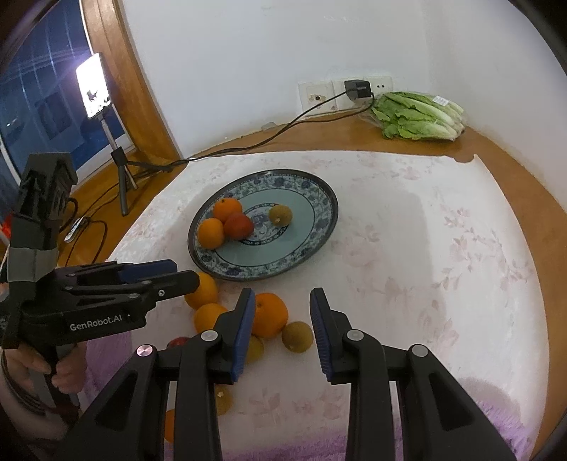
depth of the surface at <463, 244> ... 6.7 in
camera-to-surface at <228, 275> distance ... 7.9 in
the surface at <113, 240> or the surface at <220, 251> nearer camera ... the surface at <220, 251>
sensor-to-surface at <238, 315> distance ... 3.5 in
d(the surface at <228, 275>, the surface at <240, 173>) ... 8.5 in
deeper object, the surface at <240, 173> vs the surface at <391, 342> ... the surface at <240, 173>
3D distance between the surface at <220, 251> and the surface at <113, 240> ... 11.1 in
